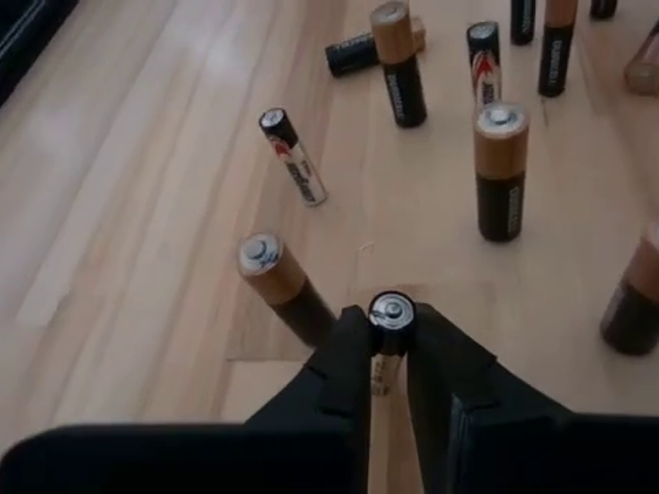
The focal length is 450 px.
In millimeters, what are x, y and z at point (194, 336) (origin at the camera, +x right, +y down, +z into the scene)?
(-50, 33, 164)

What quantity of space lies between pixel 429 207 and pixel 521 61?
85mm

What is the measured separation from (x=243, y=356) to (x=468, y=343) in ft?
0.306

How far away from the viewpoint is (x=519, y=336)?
0.128 metres

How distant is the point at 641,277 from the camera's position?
0.090 meters

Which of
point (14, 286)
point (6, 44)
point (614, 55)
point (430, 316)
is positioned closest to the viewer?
point (430, 316)

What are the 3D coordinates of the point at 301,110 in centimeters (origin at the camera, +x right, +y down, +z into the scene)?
(-1.4, -6.7, 22.0)

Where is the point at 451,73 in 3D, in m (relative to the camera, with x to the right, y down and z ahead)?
(0.055, -0.079, 0.201)

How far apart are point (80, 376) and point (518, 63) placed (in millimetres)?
221

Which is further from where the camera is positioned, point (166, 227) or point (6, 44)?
point (6, 44)

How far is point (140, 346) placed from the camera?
169 mm

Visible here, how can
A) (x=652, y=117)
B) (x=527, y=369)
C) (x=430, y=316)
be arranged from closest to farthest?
(x=430, y=316), (x=527, y=369), (x=652, y=117)

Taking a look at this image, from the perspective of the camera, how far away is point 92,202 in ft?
0.761

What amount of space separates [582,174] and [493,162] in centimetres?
5.6

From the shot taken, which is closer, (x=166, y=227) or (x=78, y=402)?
(x=78, y=402)

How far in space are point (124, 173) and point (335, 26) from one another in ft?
0.470

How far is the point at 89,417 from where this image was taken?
0.521 ft

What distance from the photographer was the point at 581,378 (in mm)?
117

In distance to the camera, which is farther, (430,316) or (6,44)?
(6,44)

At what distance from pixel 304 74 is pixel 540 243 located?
6.05 inches

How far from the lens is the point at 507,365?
0.125 metres

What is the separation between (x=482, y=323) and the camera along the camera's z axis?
0.439 feet

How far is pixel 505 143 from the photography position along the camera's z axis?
11.0cm
